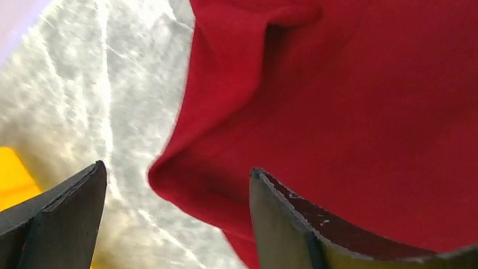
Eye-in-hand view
Please find the distance between the red cloth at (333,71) and the gripper's fingertips. (in mm)
115
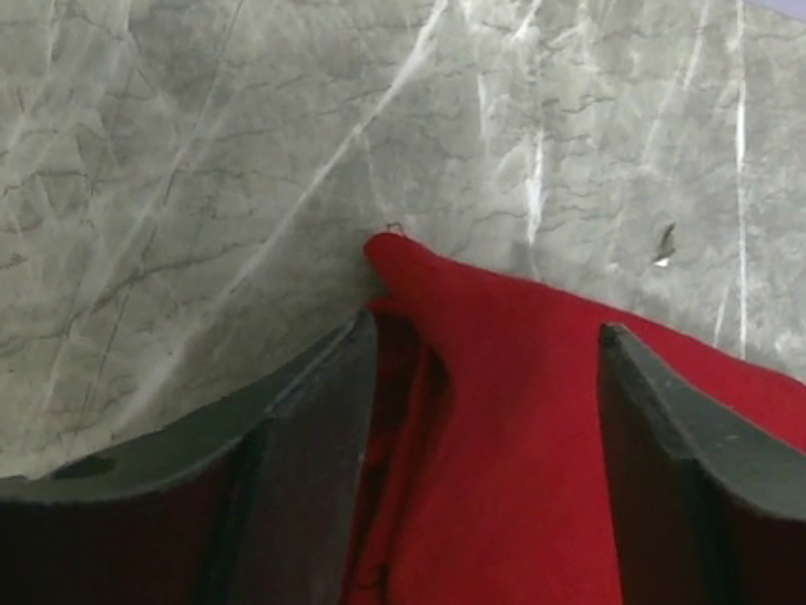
Please find the distance between the red cloth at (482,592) and the gripper's fingertips. (in mm)
71
